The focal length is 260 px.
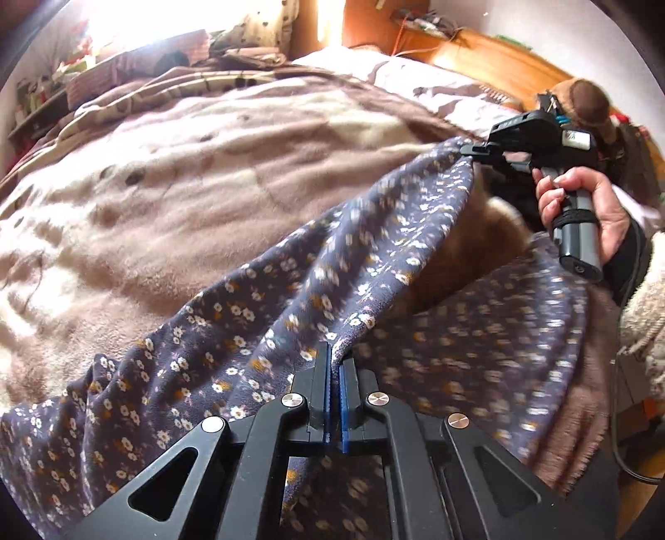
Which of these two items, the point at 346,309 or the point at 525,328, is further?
the point at 525,328

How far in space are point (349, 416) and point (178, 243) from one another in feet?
0.688

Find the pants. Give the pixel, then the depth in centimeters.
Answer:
[258,324], 16.5 centimeters

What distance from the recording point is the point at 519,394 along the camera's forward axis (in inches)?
4.98

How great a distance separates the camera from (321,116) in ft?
1.404

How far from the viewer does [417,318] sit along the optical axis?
0.176 metres

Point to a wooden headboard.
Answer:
[499,62]

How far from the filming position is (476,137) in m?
0.511

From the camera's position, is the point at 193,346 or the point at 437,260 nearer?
the point at 193,346

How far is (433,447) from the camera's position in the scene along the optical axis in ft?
0.200

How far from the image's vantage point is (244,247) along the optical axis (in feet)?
0.685

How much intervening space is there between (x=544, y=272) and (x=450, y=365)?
0.174 metres

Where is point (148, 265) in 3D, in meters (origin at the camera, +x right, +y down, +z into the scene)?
(-0.160, -0.014, 0.182)

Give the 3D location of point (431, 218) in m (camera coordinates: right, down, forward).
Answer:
(0.071, -0.045, 0.170)

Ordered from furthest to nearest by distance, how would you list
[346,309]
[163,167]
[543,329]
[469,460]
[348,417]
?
[163,167]
[543,329]
[346,309]
[348,417]
[469,460]

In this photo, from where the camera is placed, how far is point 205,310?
157 mm

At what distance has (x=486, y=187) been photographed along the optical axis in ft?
1.095

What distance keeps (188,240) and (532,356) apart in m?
0.307

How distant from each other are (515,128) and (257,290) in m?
0.284

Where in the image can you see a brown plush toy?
(582, 100)
